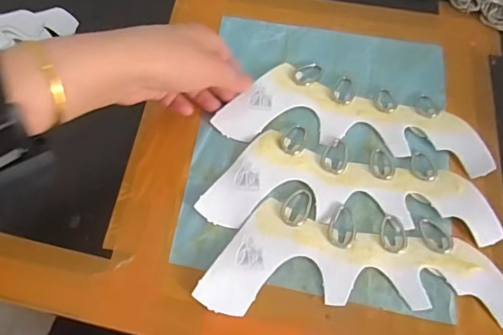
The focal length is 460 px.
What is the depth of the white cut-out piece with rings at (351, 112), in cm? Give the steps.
Endpoints: (211, 117), (495, 161)
True span ≈ 24.5 cm
Apparent span = √((495 − 211)² + (161 − 117)²) = 287 px
Depth = focal length × true span / apparent span = 460 × 24.5 / 287 = 39.3 cm
